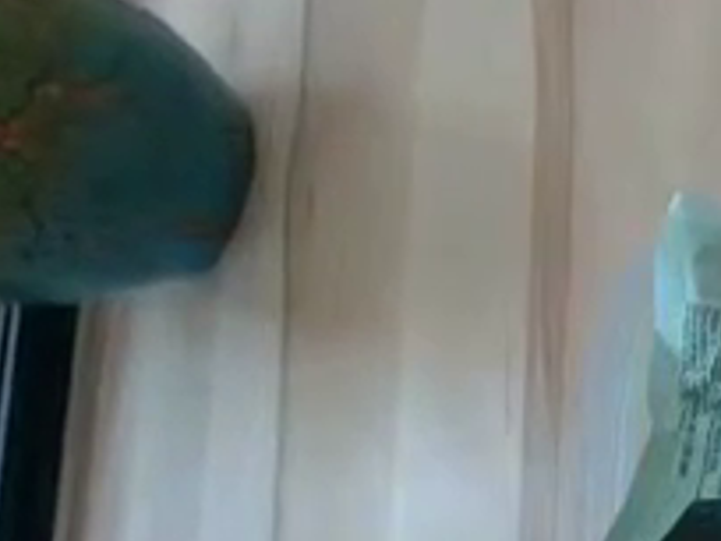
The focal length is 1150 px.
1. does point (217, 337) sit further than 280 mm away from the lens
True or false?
true
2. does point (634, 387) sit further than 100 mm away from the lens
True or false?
true
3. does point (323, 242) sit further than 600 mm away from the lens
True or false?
false
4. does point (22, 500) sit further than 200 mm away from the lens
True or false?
true
